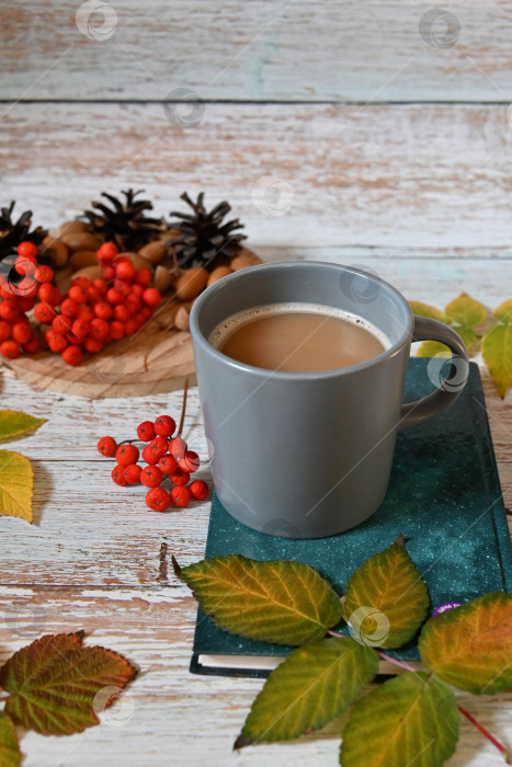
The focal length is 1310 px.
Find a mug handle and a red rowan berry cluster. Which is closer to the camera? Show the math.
Mug handle: at (442, 384), depth ≈ 54.5 cm
Red rowan berry cluster: at (99, 307), depth ≈ 65.5 cm
Compare the depths: 54.5 < 65.5
Answer: mug handle
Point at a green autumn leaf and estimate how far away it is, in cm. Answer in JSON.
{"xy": [263, 598], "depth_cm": 49.2}
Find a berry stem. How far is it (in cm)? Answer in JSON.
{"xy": [183, 408], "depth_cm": 60.8}
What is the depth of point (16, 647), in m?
0.50
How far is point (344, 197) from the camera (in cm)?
82.5
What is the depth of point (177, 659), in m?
0.50
